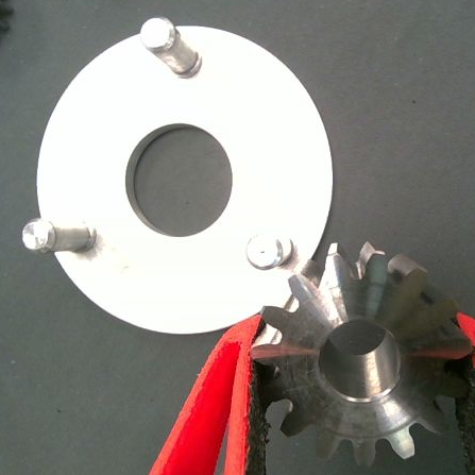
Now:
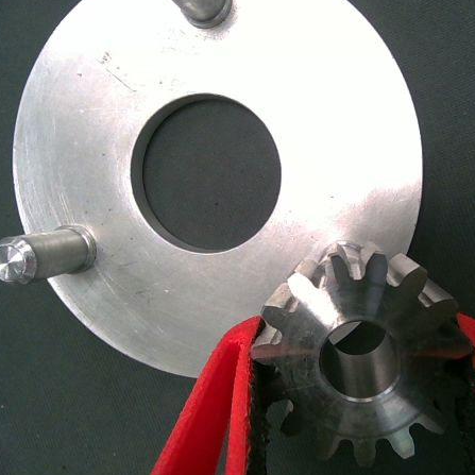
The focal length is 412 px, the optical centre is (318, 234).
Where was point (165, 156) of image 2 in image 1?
[150, 168]
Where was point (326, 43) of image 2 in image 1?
[266, 90]
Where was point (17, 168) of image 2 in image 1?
[40, 174]
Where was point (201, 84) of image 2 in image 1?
[179, 116]
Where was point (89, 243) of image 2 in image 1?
[91, 231]
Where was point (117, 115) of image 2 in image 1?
[117, 137]
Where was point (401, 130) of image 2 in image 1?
[316, 150]
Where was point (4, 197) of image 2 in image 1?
[28, 196]
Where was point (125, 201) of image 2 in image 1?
[121, 199]
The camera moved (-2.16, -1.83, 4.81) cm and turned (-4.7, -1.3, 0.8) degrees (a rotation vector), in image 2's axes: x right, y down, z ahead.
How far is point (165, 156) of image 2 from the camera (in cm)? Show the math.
Same point in image 1: (150, 168)
Lens distortion: small
Corrected for the turn = (150, 168) rotated by (4.7, 1.3, -0.8) degrees = (157, 136)
Shift in y = 136 − 156 = -20 px
Pixels from centre = 136 − 234 = -98 px
Depth = (focal length × move down − pixels from centre × move ahead) ÷ shift = (412 × (-1.83) − (-98) × 4.81) ÷ (-20) = (-753.96 − (-471.38)) ÷ (-20) = -282.58 ÷ (-20) = 14.1 cm
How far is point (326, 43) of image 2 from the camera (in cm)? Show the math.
Same point in image 1: (266, 90)
Lens distortion: small
Corrected for the turn = (266, 90) rotated by (4.7, 1.3, -0.8) degrees = (272, 52)
Shift in x = 272 − 326 = -54 px
Pixels from centre = 272 − 318 = -46 px
Depth = (focal length × move right − pixels from centre × move ahead) ÷ shift = (412 × (-2.16) − (-46) × 4.81) ÷ (-54) = (-889.92 − (-221.26)) ÷ (-54) = -668.66 ÷ (-54) = 12.4 cm
